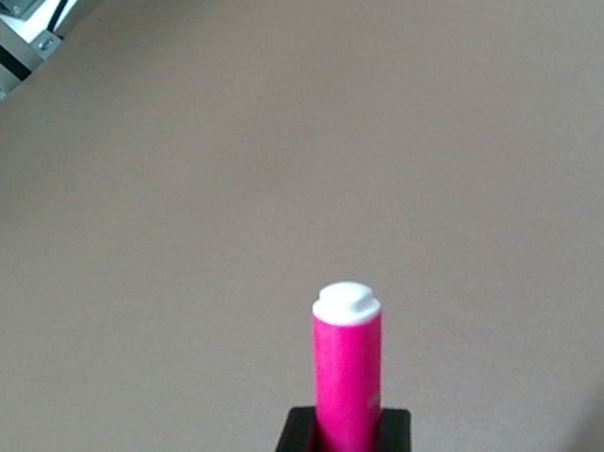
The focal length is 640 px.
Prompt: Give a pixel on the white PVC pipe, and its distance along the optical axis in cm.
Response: not in view

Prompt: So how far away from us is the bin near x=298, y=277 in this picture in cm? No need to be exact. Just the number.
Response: can't see any bin

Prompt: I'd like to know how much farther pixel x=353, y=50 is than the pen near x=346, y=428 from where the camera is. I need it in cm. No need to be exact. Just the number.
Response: 27

